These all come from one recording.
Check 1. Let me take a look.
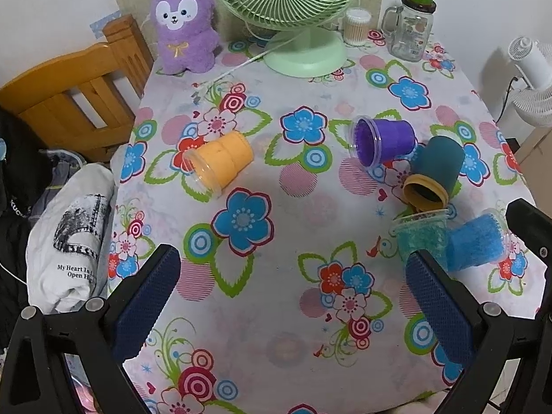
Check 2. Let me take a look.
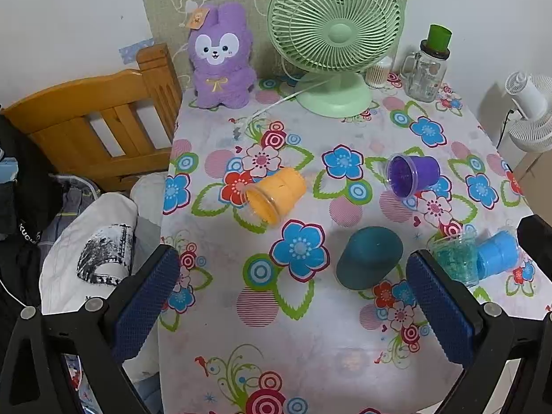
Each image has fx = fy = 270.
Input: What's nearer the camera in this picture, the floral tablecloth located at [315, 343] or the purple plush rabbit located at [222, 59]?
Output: floral tablecloth
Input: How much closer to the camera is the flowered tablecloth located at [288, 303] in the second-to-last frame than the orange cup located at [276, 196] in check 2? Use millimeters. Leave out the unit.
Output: 67
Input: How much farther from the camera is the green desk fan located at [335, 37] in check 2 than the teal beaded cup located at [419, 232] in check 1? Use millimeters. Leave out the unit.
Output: 96
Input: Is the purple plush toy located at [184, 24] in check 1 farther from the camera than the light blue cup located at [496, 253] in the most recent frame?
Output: yep
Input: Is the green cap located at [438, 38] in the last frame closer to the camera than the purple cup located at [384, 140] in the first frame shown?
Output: nope
